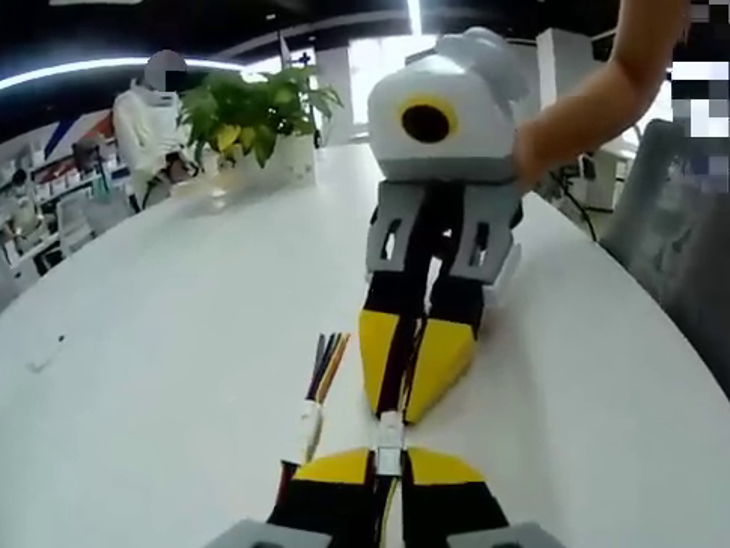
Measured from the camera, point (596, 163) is 2.527 meters away.
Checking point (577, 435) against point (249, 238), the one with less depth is point (577, 435).
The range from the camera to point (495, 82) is 0.121 meters.
